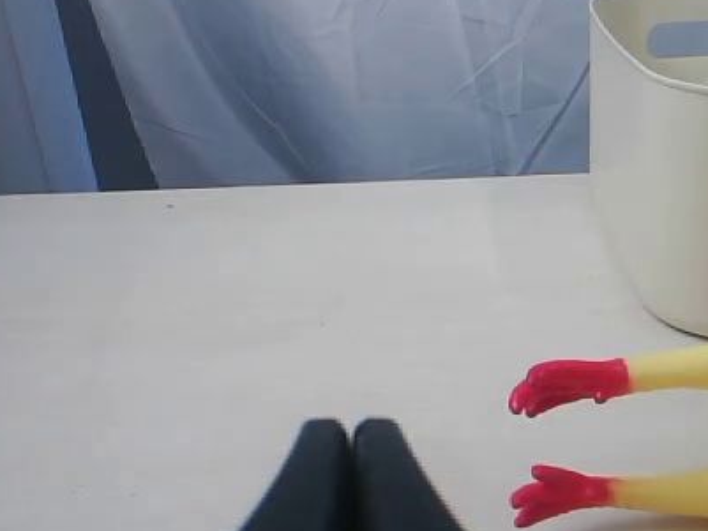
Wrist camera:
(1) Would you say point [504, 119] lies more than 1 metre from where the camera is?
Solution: No
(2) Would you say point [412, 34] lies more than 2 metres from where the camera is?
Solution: No
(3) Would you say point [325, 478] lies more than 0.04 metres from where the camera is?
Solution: Yes
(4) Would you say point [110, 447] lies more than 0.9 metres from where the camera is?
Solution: No
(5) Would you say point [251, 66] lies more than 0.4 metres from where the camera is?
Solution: Yes
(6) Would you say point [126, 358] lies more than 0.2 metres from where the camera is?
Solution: Yes
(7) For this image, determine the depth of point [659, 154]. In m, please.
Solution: 0.451 metres
